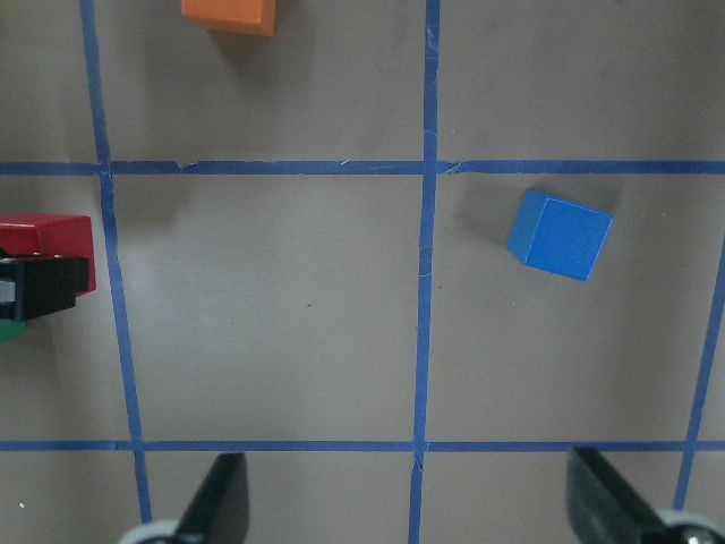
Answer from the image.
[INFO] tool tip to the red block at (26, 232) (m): 0.26
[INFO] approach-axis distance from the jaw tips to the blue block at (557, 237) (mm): 205
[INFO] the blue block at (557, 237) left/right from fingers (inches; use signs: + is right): +5
